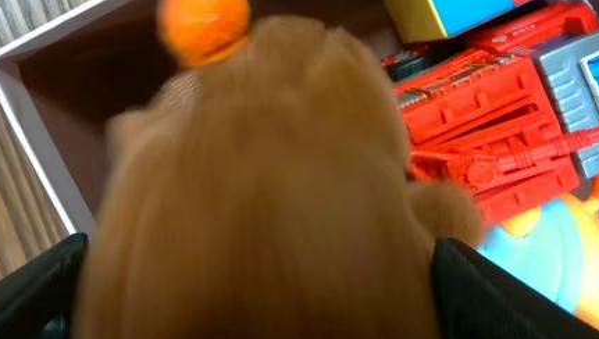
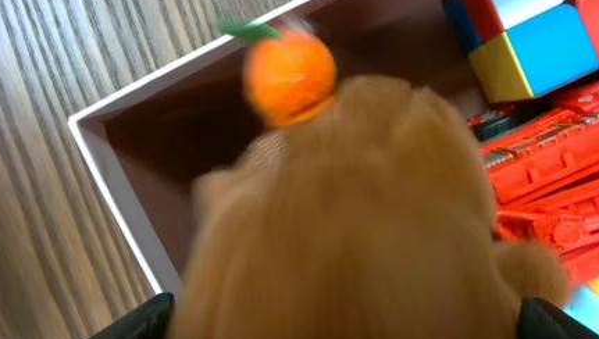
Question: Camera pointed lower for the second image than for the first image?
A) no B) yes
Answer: A)

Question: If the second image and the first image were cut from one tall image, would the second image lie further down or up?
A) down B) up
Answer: B)

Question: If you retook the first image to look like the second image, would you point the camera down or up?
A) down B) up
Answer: B)

